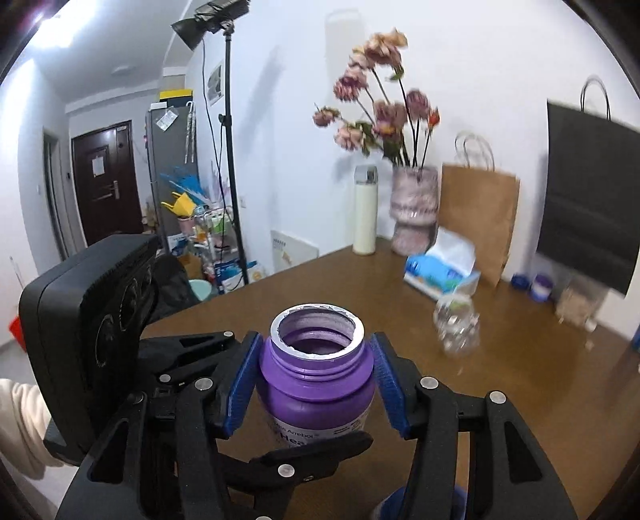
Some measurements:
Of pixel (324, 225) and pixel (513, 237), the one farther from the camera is pixel (324, 225).
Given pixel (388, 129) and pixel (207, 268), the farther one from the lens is pixel (207, 268).
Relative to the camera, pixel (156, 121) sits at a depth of 1721 mm.
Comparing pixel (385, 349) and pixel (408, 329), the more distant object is pixel (408, 329).
